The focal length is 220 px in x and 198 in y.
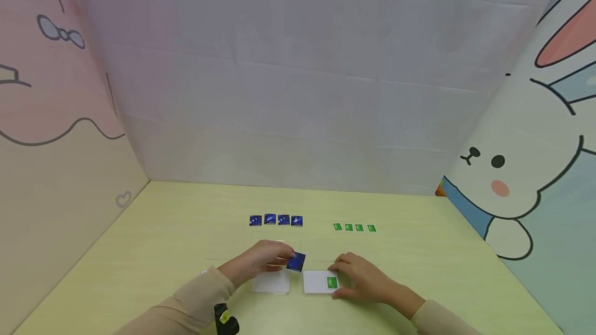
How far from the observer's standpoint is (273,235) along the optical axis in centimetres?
57.3

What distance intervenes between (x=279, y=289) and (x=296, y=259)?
0.078 meters

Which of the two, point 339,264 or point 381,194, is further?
point 381,194

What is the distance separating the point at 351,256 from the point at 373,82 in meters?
0.453

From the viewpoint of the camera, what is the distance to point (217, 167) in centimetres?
62.6

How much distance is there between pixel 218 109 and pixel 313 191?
39.5cm

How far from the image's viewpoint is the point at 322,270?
19.60 inches

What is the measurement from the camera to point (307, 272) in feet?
1.611

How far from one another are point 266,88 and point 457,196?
0.686m

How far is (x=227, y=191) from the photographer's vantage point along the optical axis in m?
0.693

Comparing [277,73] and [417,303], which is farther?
[277,73]

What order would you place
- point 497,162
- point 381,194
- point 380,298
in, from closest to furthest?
point 380,298, point 497,162, point 381,194

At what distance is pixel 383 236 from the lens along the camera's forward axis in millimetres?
597

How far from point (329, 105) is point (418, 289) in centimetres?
49.8

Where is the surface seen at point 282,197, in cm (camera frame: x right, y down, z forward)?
(-5.3, 10.3, 69.0)

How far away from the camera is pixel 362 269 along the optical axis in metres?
0.435

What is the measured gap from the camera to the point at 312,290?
1.514 ft

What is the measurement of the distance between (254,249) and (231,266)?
0.165 feet

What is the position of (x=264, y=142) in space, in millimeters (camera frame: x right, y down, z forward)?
(-93, -74, 590)

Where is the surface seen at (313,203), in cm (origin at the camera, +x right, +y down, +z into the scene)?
(4.2, 12.2, 68.2)

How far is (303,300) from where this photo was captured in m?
0.444

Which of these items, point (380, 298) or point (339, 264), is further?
point (339, 264)

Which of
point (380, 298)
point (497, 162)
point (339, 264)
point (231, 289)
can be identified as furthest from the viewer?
point (497, 162)
